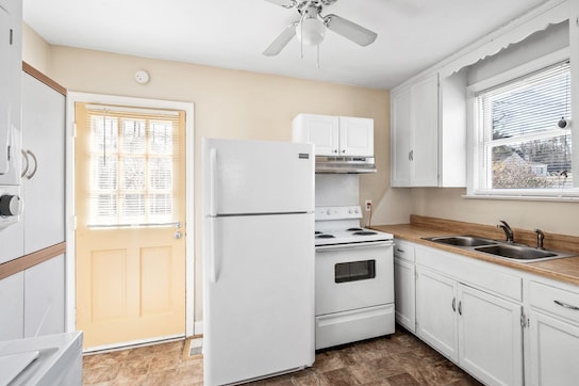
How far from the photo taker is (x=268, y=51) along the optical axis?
2.04 meters

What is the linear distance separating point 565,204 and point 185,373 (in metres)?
2.97

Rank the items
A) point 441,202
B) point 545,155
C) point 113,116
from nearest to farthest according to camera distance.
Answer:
point 545,155 < point 113,116 < point 441,202

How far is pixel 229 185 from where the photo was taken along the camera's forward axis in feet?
6.74

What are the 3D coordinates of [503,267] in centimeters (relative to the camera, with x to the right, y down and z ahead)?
(129, 45, 176)

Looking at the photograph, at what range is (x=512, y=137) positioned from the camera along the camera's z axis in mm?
2437

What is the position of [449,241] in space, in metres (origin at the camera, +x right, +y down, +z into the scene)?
(1.47, 0.44, 2.69)

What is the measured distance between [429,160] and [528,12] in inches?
51.6

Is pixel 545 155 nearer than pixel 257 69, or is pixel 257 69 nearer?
pixel 545 155

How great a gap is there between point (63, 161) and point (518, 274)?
298 centimetres

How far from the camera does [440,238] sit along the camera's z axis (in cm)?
264

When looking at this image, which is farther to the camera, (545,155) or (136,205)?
(136,205)

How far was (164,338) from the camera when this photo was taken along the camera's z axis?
2767 millimetres

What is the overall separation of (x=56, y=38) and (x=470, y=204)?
3.75 meters

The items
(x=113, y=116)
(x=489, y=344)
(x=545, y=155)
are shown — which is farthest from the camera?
(x=113, y=116)

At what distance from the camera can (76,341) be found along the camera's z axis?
0.87m

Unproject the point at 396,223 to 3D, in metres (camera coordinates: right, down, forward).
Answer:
(1.27, 0.36, 3.52)

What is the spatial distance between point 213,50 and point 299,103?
0.99 metres

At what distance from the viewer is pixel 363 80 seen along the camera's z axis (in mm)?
3210

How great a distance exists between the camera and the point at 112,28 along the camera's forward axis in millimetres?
2280

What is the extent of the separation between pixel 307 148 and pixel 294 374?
1.64 metres

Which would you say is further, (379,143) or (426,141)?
(379,143)

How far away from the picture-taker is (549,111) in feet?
7.02
